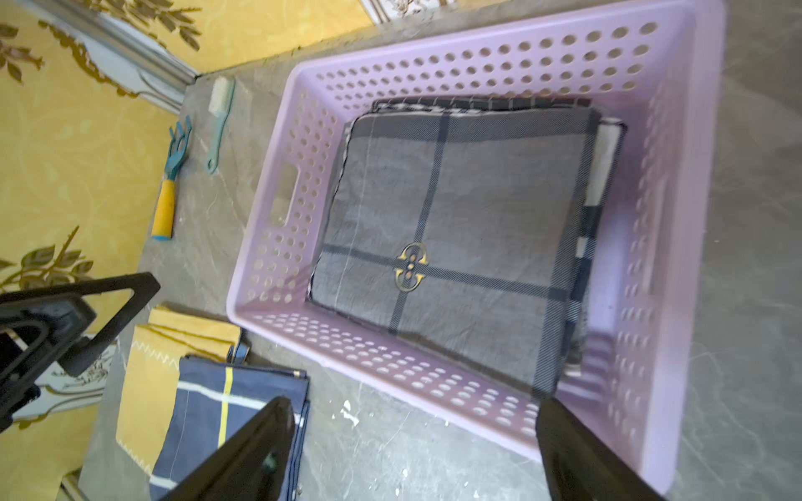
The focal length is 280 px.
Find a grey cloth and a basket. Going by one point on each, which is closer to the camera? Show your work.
Grey cloth: at (460, 190), depth ≈ 24.1 cm
Basket: at (633, 54), depth ≈ 19.3 cm
Compare the depths: 19.3 < 24.1
Closer to the camera: basket
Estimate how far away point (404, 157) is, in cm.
26.3
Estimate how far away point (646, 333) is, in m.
0.155
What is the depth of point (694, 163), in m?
0.146
